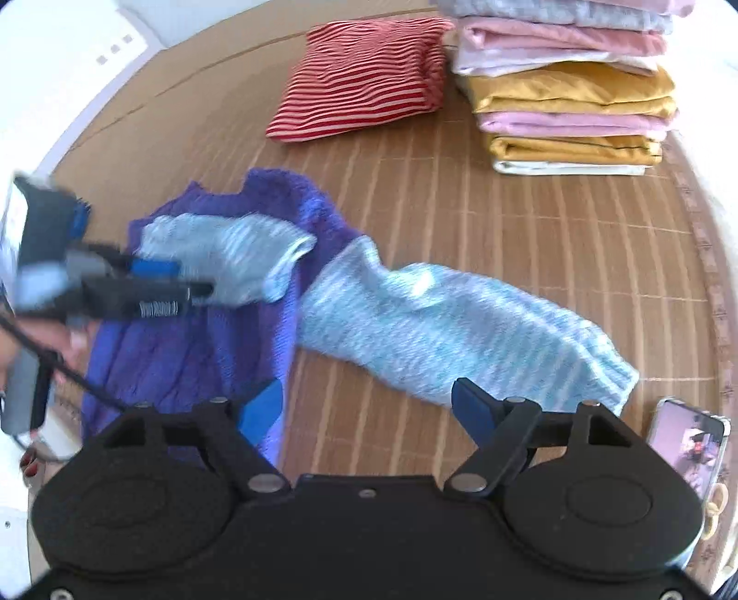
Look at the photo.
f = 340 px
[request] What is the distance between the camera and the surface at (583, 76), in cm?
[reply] roughly 17.0 cm
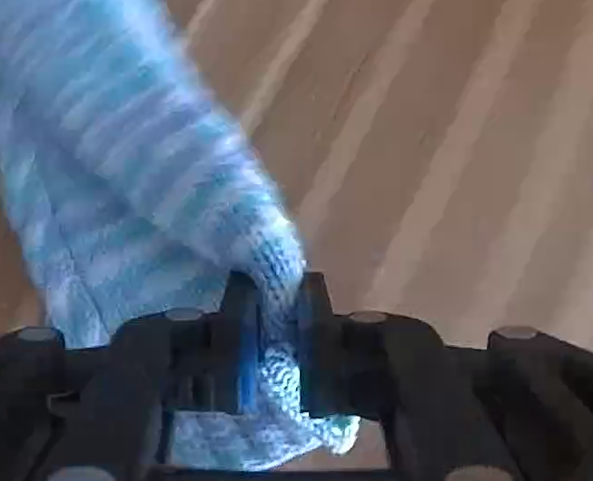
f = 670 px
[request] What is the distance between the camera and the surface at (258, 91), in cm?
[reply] roughly 20.7 cm
